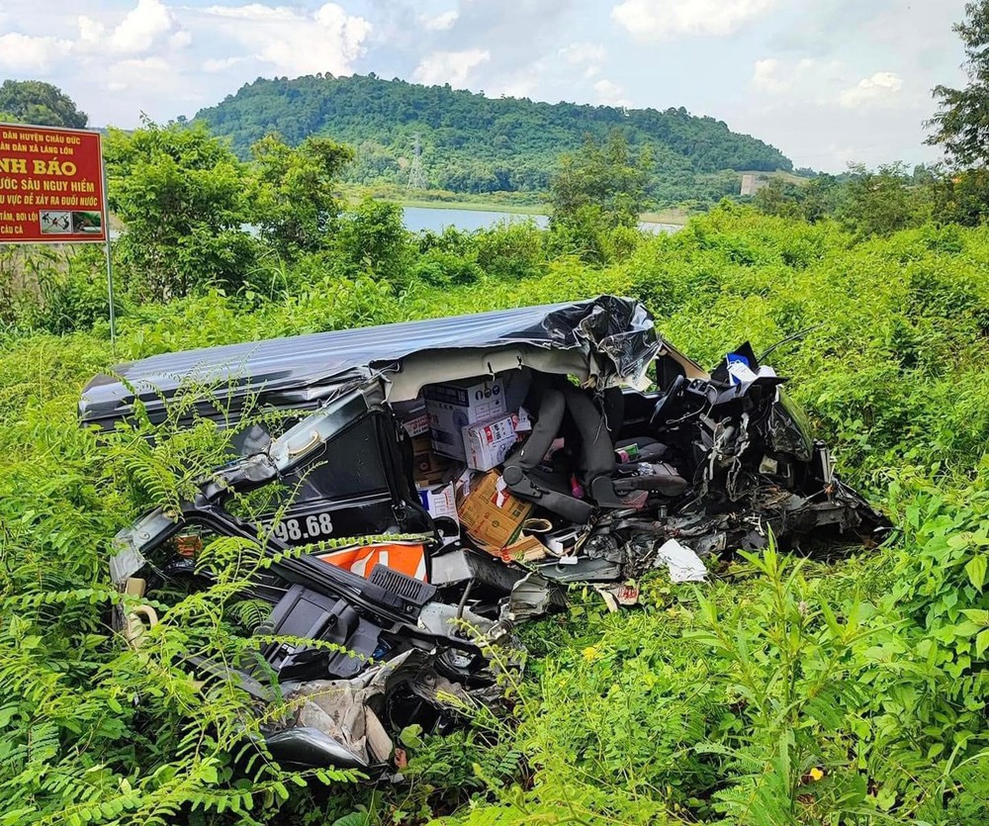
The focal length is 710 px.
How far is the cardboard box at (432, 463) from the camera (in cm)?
493.0
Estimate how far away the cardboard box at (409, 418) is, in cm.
479.3
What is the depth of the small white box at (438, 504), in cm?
452.3
